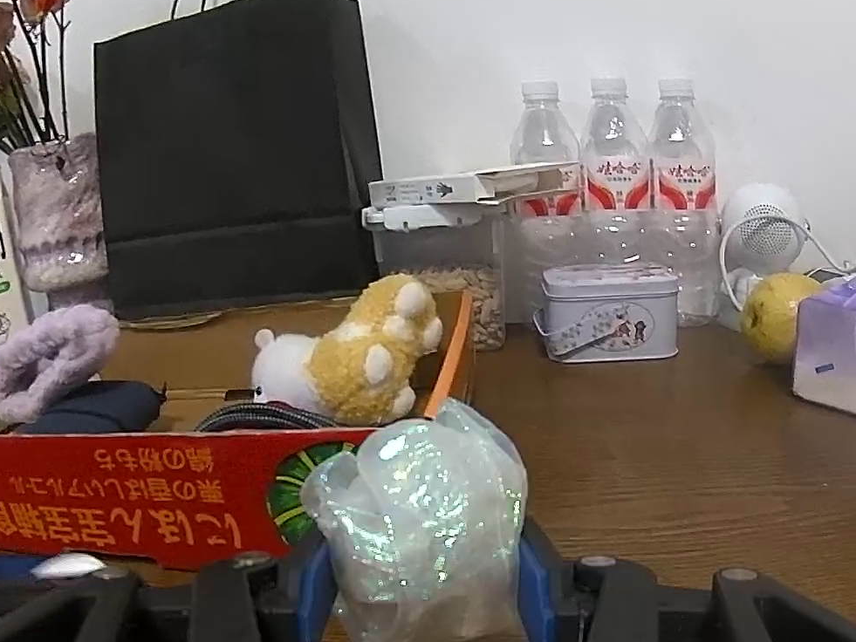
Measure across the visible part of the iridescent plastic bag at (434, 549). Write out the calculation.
Real size ≈ 4.9 cm
Endpoints: (387, 426), (468, 639)
Size in pixels = sqrt((468 - 387)^2 + (639 - 426)^2) = 228 px
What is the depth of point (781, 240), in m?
0.495
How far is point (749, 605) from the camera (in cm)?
7.7
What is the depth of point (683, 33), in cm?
50.9
